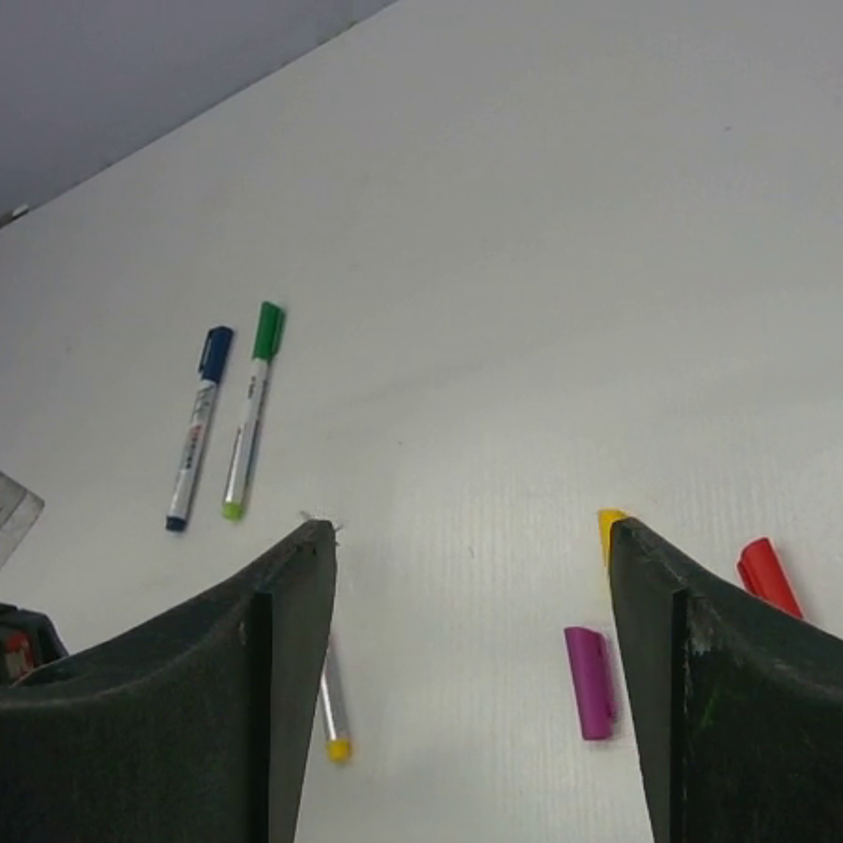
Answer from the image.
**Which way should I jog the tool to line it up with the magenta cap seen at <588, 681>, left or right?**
Right.

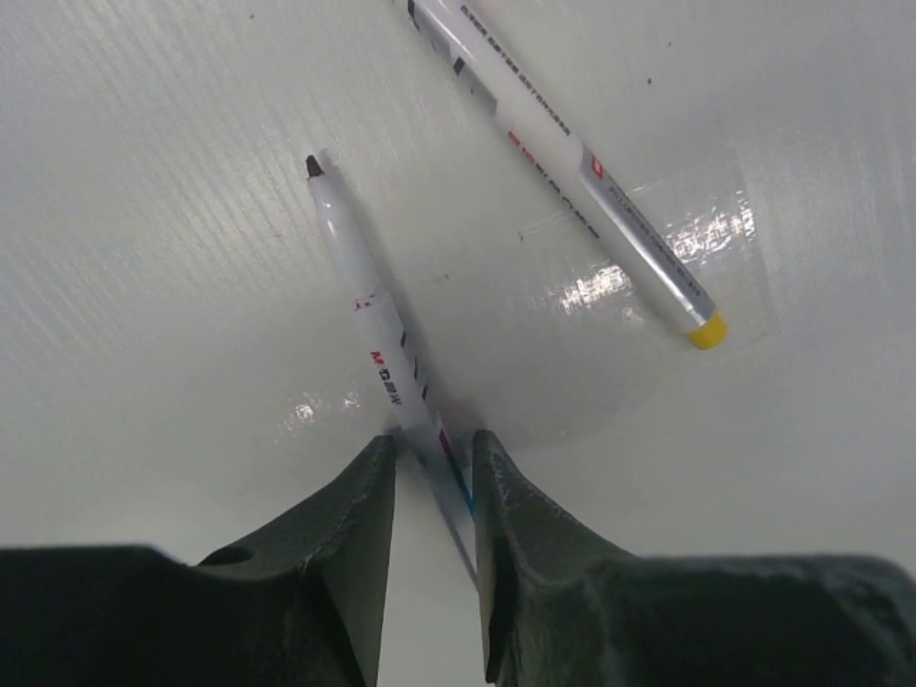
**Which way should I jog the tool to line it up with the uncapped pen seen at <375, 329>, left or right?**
Left.

